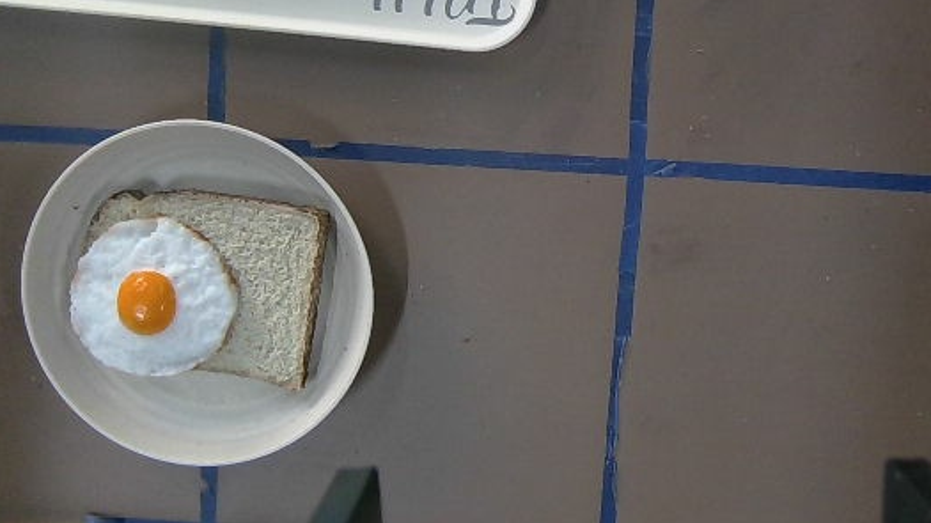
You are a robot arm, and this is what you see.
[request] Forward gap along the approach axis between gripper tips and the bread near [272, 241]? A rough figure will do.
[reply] That'd be 31 centimetres.
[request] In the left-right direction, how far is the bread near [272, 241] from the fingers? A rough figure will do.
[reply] Roughly 18 centimetres to the left for the bread near [272, 241].
